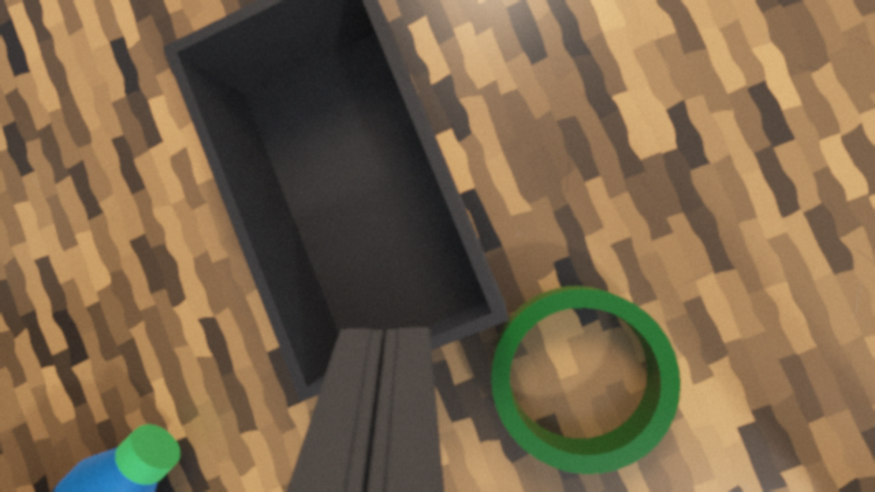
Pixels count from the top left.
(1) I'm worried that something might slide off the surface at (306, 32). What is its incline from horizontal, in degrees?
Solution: 90
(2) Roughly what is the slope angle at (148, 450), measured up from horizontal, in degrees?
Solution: 90
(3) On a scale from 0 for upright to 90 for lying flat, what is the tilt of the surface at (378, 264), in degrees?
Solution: 90
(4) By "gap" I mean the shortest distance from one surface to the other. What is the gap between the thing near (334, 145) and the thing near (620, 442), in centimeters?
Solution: 0.7
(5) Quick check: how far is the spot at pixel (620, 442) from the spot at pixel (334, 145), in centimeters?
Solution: 22.7
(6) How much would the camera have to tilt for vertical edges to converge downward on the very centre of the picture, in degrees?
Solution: 7
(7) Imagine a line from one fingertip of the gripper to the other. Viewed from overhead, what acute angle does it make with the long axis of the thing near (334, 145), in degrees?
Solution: 69
